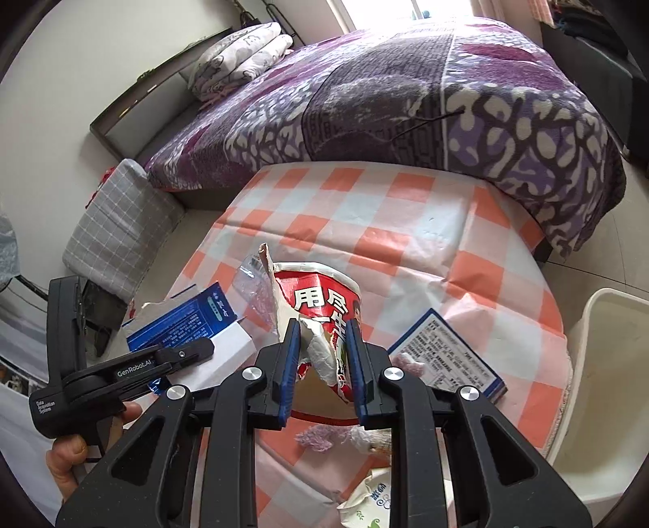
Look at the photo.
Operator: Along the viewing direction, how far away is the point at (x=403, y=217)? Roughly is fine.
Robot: About 0.28 meters
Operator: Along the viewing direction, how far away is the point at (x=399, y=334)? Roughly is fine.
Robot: About 0.22 meters
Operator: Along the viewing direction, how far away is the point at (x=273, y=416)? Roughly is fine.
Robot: About 0.06 meters
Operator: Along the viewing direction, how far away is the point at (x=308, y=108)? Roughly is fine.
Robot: About 0.41 meters
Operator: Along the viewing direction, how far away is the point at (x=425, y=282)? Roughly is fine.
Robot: About 0.23 meters
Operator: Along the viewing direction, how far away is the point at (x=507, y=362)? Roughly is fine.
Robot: About 0.16 meters
